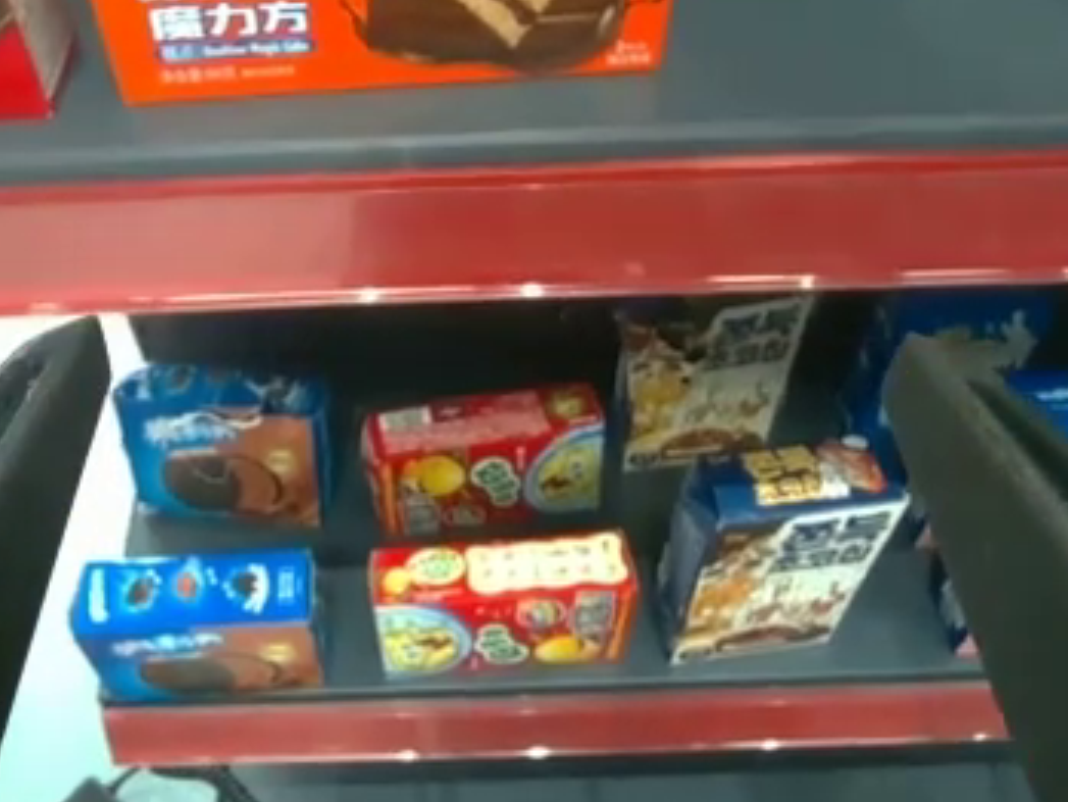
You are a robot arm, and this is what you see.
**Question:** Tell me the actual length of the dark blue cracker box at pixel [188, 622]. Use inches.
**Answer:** Around 5.0 in, longest side.

